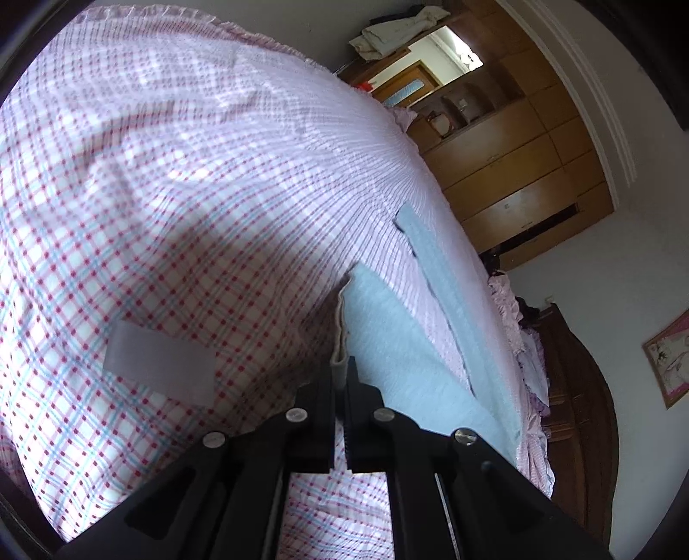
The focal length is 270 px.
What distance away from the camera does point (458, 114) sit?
203.7cm

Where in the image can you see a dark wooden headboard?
(577, 388)

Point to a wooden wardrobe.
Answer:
[517,172]

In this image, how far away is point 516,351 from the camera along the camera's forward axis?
45.86 inches

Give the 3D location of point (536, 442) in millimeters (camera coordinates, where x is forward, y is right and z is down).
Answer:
(728, 865, 645)

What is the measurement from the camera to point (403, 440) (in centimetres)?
6.4

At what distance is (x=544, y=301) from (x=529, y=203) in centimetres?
101.3

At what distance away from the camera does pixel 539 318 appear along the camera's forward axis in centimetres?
166.3

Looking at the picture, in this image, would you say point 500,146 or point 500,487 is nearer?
point 500,487

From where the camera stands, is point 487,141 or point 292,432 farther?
point 487,141

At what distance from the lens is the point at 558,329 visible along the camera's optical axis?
1.459 m

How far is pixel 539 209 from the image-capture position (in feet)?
6.515

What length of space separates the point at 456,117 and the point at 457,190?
2.705 feet

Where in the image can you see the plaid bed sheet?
[172, 194]

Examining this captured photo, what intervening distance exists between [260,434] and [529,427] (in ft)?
4.183

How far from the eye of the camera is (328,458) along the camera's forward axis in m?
0.063

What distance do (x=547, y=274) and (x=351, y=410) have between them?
9.364 ft

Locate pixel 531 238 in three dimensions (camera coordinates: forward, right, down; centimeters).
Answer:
(211.5, 203.1, -54.7)

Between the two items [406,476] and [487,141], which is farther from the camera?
[487,141]

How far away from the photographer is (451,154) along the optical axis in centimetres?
213.7
